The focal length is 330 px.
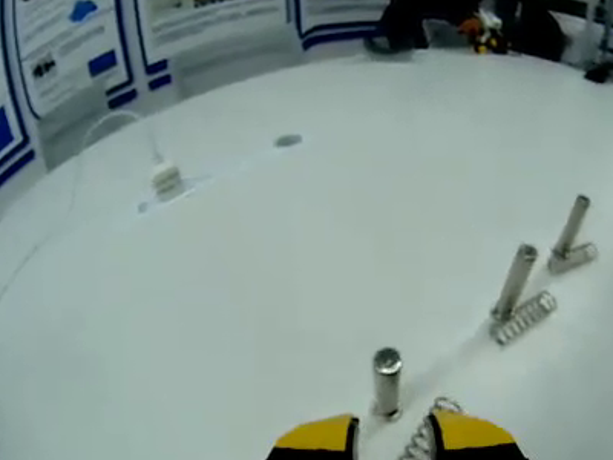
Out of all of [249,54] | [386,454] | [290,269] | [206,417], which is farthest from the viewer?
[249,54]

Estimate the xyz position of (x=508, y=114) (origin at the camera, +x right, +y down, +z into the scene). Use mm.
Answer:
(333, -214, 460)

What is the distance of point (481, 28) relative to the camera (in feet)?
3.514

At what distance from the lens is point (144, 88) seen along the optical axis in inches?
65.61

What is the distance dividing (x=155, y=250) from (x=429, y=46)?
53.10 inches

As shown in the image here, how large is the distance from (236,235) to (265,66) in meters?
0.862

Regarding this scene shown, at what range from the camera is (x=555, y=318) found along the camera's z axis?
0.163m

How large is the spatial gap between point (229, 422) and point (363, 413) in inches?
3.05

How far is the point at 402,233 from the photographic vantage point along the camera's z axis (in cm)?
25.4

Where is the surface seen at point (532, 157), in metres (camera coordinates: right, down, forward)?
(0.278, -0.102, 0.333)

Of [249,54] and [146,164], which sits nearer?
[146,164]

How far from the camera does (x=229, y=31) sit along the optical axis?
173.1 cm

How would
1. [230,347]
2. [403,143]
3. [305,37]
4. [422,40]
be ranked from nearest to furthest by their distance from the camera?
[230,347] → [403,143] → [422,40] → [305,37]

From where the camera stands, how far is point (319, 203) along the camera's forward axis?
307 mm

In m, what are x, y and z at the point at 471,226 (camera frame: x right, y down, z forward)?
(0.137, -0.005, 0.249)

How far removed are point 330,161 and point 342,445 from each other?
324 mm

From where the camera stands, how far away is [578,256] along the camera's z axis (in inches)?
7.50

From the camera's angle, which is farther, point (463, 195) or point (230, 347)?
point (463, 195)

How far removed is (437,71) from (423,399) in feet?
2.737

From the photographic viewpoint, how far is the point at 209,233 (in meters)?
0.299

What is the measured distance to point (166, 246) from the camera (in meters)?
0.298

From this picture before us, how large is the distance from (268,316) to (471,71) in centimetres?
87.7

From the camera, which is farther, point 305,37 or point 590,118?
point 305,37
